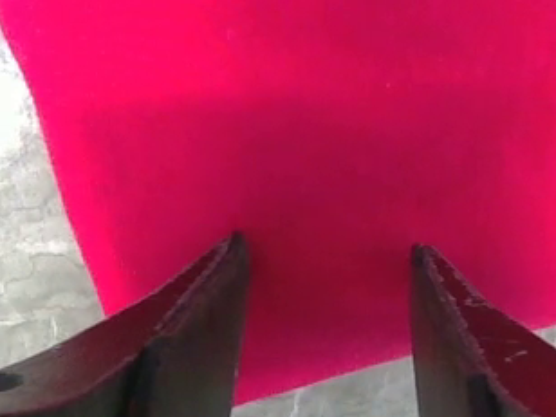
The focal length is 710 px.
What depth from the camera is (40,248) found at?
0.15m

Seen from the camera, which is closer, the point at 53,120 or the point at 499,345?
the point at 499,345

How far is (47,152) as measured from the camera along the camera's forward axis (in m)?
0.15

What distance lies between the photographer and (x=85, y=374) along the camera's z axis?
0.267 feet

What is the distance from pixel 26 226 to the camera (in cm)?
15.2

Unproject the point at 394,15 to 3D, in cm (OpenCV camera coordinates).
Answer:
(2.3, -3.8, 13.5)

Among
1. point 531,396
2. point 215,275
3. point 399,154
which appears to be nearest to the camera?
point 531,396

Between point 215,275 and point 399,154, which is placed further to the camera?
point 399,154

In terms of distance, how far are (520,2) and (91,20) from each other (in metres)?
0.08

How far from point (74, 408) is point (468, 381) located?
4.0 cm

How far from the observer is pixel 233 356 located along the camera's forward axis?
138mm

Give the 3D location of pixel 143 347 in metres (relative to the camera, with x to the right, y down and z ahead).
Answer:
(-0.016, 0.017, 0.091)

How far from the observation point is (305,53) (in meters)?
0.14

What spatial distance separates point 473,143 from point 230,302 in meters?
0.06

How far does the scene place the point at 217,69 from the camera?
0.449ft

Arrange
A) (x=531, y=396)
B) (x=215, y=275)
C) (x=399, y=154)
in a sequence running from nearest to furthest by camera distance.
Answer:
(x=531, y=396)
(x=215, y=275)
(x=399, y=154)

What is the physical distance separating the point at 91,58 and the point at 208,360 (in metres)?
0.06

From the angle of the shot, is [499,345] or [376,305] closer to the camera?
[499,345]

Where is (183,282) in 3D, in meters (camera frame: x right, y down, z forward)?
(-0.015, 0.012, 0.119)

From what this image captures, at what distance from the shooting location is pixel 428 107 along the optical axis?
14.5 centimetres

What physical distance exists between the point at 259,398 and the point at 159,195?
0.06 meters

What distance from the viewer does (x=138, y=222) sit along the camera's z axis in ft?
0.49

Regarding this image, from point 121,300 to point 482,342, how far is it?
9.1 cm
